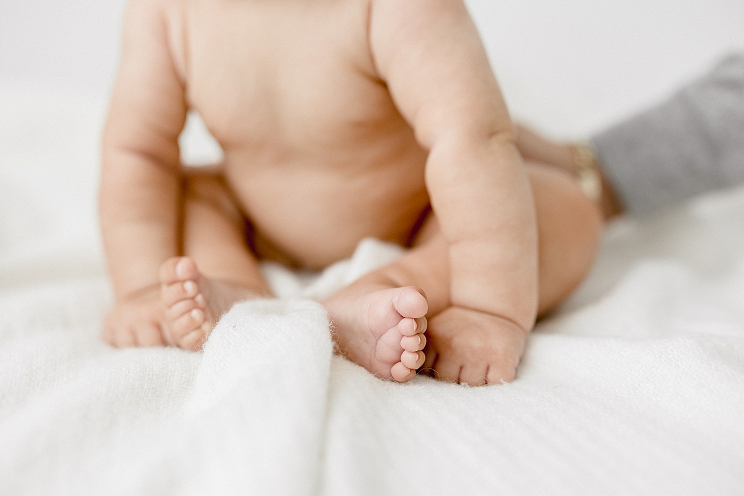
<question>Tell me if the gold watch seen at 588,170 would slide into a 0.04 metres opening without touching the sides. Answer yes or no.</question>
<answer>yes</answer>
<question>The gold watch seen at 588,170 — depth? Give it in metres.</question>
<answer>0.551</answer>
